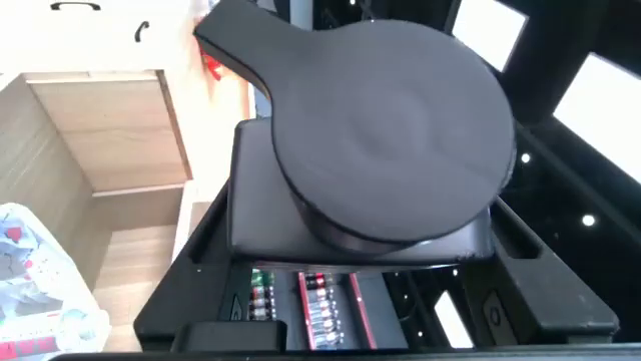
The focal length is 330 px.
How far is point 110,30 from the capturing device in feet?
3.018

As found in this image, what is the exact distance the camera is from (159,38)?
34.32 inches

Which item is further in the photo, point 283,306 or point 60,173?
point 283,306

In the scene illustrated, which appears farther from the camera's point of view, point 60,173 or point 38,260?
point 60,173

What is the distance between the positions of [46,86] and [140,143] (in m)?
0.208

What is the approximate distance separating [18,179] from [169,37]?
0.491 meters

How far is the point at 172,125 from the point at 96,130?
0.555ft

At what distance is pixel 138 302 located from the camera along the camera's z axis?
2.548 feet

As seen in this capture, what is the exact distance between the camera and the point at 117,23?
3.198 ft

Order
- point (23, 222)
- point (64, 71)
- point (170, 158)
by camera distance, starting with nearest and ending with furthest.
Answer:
point (23, 222) → point (64, 71) → point (170, 158)

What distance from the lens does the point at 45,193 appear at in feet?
2.227

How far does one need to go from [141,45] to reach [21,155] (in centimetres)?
37.8

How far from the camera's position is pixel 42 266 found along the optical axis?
56.0 cm

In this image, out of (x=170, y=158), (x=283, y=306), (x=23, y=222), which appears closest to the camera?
(x=23, y=222)

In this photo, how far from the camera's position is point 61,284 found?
56.5cm

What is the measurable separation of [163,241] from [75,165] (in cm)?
28.9

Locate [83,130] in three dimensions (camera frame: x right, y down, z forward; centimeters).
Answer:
(-54.1, -11.0, 75.6)

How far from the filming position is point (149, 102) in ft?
2.442

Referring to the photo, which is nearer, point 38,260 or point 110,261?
point 38,260

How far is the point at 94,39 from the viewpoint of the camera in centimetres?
85.4

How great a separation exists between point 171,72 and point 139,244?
47.7 centimetres

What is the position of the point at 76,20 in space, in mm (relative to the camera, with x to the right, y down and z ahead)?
(-720, -473, 978)

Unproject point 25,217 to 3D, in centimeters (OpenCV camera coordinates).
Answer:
(-46.5, 6.2, 52.0)
